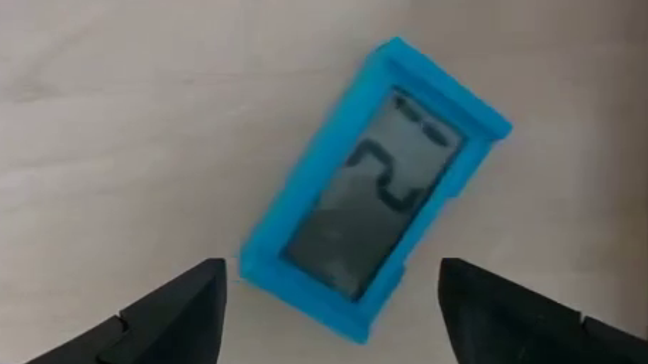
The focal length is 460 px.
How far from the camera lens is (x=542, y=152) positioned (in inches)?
4.99

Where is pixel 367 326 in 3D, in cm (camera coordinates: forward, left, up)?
(11.3, -1.1, -3.6)

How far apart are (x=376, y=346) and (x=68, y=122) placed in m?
0.098

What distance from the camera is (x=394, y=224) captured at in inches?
4.55

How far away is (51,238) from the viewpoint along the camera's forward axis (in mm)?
109

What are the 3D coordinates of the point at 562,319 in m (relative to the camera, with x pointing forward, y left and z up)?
(0.076, -0.038, -0.022)

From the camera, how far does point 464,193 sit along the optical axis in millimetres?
125

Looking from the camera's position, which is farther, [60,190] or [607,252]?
[607,252]

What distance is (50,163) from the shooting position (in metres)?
0.107

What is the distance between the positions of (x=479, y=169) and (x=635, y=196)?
0.046 metres

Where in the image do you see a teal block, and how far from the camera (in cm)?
(375, 184), 11.4 cm

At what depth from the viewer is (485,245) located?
127 mm

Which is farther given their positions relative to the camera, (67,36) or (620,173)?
(620,173)

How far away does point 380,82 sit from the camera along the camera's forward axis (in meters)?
0.109

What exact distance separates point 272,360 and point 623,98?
0.116m

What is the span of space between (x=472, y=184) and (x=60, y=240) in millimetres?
107

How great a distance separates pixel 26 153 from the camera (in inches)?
4.17
